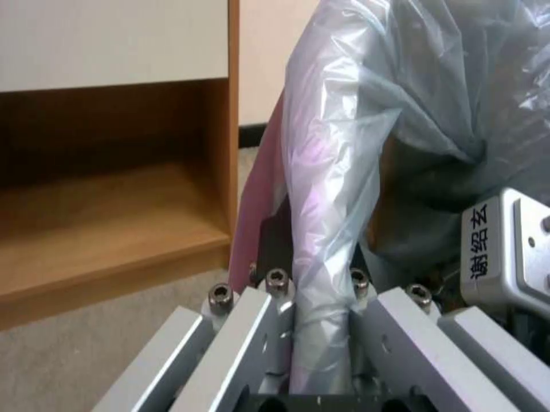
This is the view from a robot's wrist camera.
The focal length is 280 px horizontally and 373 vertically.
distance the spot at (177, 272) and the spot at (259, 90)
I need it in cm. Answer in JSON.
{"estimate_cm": 42.7}
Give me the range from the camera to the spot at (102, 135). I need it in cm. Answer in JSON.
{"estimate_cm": 60.1}
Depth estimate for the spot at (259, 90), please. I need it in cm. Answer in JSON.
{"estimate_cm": 74.1}
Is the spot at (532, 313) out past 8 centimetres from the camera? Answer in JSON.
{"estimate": true}
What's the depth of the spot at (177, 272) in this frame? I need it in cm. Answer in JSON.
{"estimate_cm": 48.1}
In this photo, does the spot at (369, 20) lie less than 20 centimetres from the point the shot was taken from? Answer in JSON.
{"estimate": true}
